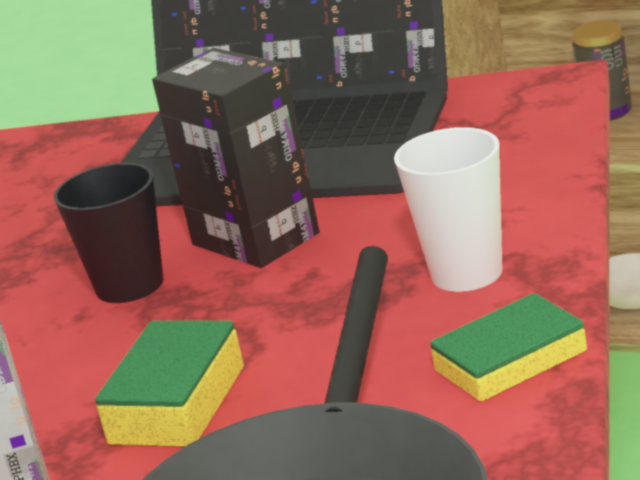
Quick one: the box at pixel (237, 155) nearer the lens than the spot at (139, 156)? Reply YES or NO. Answer: YES
Which one is farther, camera-wise: the cup at pixel (455, 204) or the spot at (410, 98)? Reply in plain English. Answer: The spot at (410, 98) is further.
Which object, the sponge at pixel (170, 383) or the spot at (390, 176), has more distance to the camera? Reply in plain English. Answer: The spot at (390, 176) sits farther back.
Could you check which is nearer to the camera, the spot at (254, 299) or the spot at (306, 123)? Reply in plain English. Answer: The closer one is the spot at (254, 299).
